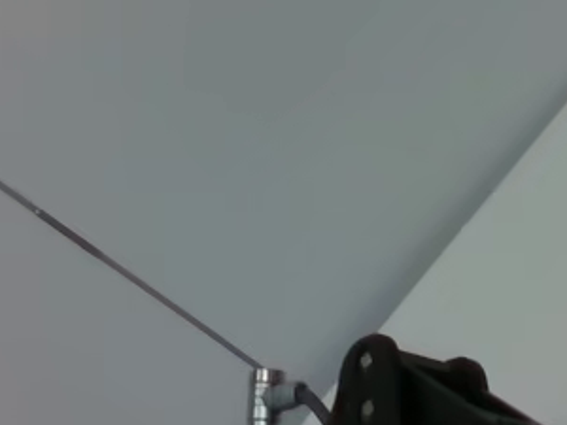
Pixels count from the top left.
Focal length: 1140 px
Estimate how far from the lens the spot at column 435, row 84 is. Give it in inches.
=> Around 27 in.
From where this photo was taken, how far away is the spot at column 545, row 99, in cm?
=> Depth: 72 cm.
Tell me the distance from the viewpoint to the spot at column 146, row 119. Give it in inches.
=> About 26 in.
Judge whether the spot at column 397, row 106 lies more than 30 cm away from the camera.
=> yes
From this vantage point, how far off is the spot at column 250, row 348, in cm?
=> Maybe 71 cm.
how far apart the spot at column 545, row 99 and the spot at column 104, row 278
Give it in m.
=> They're about 0.29 m apart.
